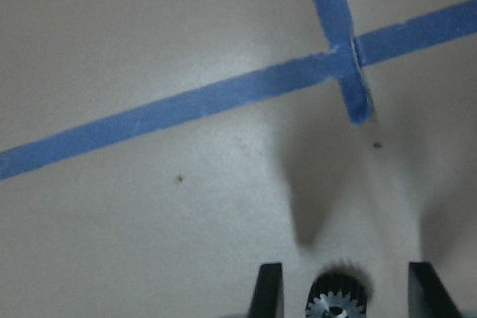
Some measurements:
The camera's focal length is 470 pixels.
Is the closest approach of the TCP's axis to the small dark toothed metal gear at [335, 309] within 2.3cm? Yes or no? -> yes
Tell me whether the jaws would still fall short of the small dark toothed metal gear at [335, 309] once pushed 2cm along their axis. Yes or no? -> no
